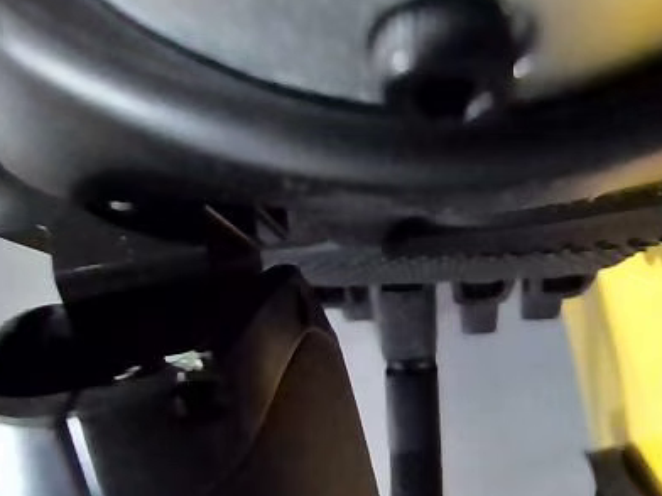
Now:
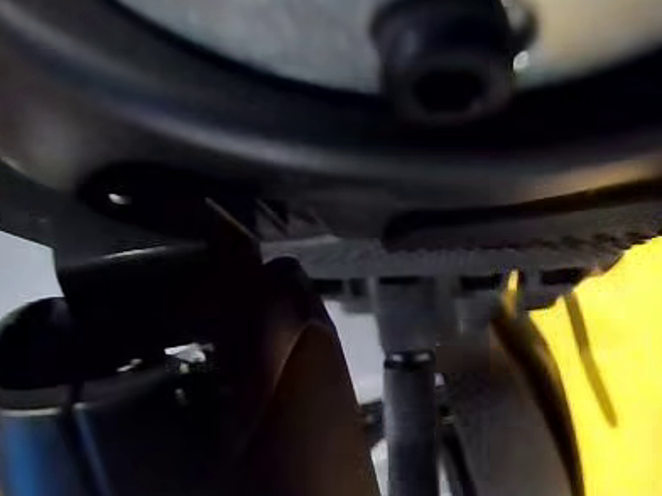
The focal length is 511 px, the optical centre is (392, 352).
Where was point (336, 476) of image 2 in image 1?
on the gripper
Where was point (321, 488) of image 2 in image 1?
on the gripper
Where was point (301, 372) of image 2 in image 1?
on the gripper
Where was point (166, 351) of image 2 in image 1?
on the gripper
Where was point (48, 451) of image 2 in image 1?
on the gripper
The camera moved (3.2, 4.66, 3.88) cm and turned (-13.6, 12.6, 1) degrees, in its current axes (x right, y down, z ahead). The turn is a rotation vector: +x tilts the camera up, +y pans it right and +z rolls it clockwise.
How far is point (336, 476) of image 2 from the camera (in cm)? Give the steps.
Same point in image 1: it moves with the camera, so can't triangulate
Depth by eye: about 7.4 cm
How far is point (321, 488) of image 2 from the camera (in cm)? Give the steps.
Same point in image 1: it moves with the camera, so can't triangulate
Depth by eye: about 6.9 cm
